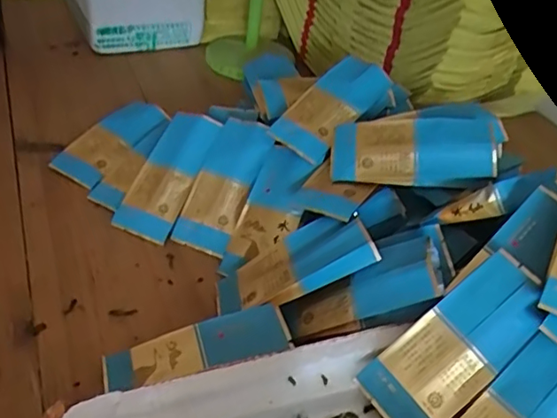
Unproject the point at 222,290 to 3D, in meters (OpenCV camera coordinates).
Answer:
(-0.045, 0.065, 0.448)

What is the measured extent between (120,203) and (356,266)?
22.8 centimetres

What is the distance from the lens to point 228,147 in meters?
0.522

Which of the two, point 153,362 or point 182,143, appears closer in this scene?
point 153,362

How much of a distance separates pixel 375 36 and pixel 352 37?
3.4 cm

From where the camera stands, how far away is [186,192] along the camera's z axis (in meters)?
0.511

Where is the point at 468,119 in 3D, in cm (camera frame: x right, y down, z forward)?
(15.4, -7.2, 45.4)

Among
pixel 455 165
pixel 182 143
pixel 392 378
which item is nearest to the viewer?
pixel 392 378

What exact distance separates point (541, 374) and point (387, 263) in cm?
12.1

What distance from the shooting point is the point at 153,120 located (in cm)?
59.9

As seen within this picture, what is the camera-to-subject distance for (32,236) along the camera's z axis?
0.483 metres

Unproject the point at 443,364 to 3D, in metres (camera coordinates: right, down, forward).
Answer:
(0.103, 0.098, 0.352)

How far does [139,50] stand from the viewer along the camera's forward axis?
79.3cm

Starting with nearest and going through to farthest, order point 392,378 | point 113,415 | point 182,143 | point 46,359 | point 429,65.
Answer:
point 113,415
point 392,378
point 46,359
point 182,143
point 429,65

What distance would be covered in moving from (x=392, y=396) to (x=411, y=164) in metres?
0.184

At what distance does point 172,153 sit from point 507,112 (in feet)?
1.513

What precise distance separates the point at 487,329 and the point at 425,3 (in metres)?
0.358

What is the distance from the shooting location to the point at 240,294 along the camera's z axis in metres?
0.432

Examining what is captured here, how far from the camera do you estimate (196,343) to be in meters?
0.394

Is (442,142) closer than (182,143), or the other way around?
(442,142)

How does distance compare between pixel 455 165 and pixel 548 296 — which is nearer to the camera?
pixel 548 296

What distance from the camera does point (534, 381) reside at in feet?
1.096

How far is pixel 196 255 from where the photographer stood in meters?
0.486
